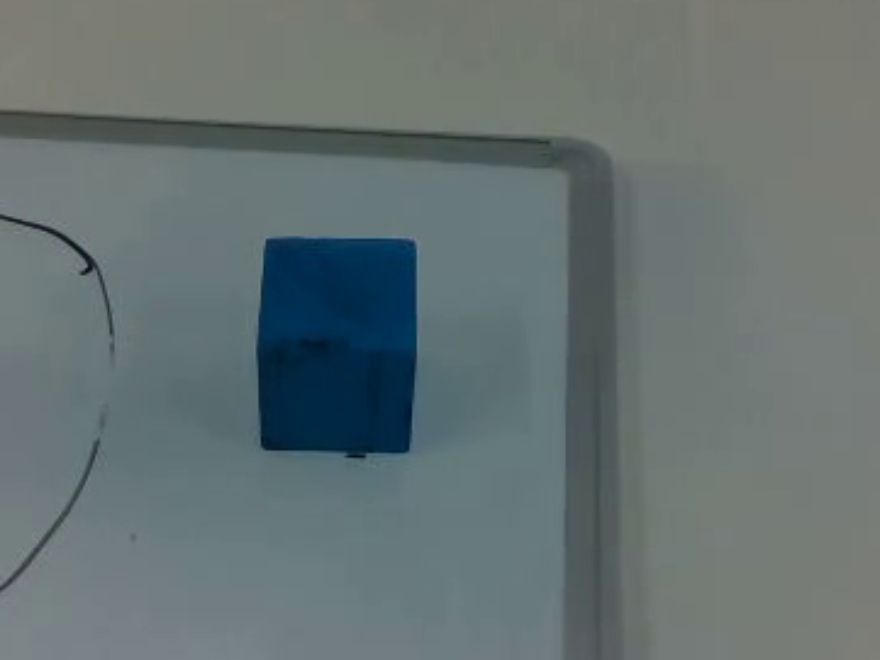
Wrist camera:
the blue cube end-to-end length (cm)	7
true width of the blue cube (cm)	5
